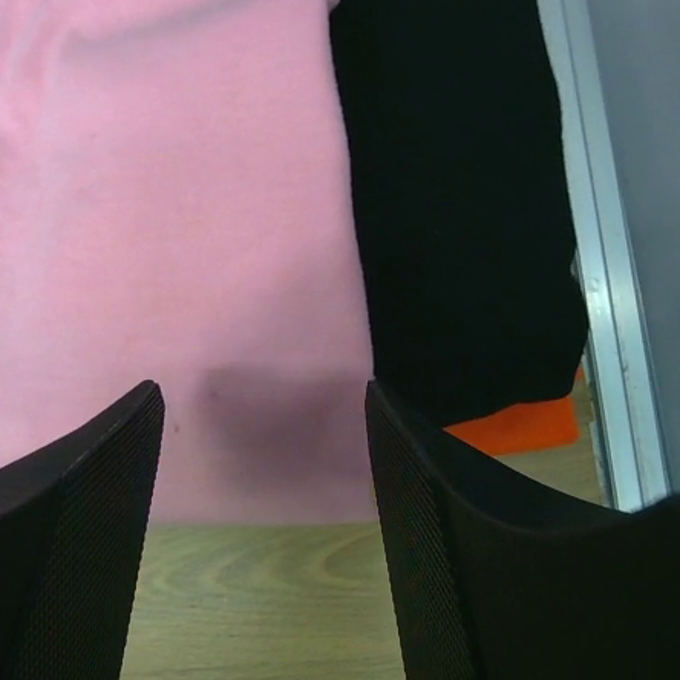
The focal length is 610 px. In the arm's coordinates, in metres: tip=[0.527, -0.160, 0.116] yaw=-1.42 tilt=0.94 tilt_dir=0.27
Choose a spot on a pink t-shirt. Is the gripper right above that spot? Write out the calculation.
Pink t-shirt: at (71, 186)
Going straight down, the gripper lands at: (276, 390)
Gap right in the picture ≈ -0.072 m
Gap up in the picture ≈ 0.067 m
Picture right, in the arm's axes = (cos(yaw), sin(yaw)) = (cos(-1.42), sin(-1.42)) = (0.150, -0.989)
Picture up, in the arm's axes = (-sin(yaw), cos(yaw)) = (0.989, 0.150)
Move = gap right × picture right + gap up × picture up = -0.072 × (0.150, -0.989) + 0.067 × (0.989, 0.150) = (0.055, 0.081) m
Goal = tip + move = (0.527, -0.160) + (0.055, 0.081) = (0.582, -0.079) m
Length of the move = √(0.055² + 0.081²) = 0.098 m
Lined up (within 0.02 m)? 0.098 ≥ 0.02, so no
